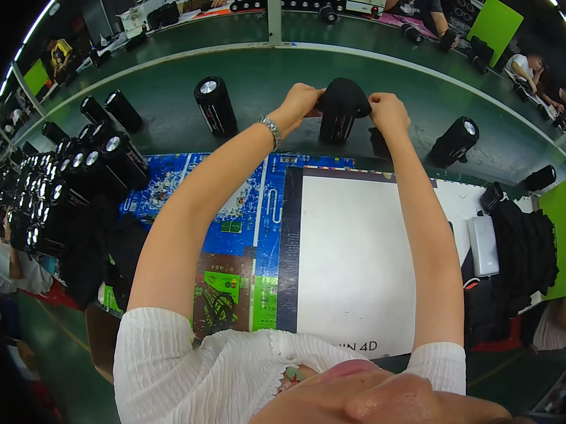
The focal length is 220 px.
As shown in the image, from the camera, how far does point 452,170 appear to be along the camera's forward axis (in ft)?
1.35

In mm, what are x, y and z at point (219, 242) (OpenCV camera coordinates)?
(-114, 55, 376)

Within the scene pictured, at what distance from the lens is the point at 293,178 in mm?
415

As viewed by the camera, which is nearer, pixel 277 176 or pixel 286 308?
pixel 286 308

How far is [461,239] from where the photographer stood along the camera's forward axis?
1.175 ft

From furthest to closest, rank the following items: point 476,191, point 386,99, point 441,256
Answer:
1. point 476,191
2. point 386,99
3. point 441,256

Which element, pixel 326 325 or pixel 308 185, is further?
pixel 308 185

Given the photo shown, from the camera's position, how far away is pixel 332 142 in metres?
0.46

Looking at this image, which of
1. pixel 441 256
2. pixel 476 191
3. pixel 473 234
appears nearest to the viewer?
pixel 441 256

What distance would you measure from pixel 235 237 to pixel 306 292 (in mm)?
155

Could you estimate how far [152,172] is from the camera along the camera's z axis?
425mm

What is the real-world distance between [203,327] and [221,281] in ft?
0.30

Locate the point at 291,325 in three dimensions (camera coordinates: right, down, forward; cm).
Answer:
(0.9, 18.3, 31.8)

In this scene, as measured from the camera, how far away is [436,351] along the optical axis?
0.16 metres

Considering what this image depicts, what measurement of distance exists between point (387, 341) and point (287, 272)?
21.6 centimetres

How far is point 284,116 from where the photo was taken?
31.8cm

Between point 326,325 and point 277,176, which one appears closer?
point 326,325

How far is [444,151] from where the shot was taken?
39.0cm

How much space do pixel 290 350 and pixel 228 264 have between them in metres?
0.18

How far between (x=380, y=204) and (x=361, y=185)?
5.2cm

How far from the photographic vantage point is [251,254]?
0.37 m

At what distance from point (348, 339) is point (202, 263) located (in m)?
0.28

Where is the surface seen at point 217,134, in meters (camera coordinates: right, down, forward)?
(-0.153, -0.174, 0.455)
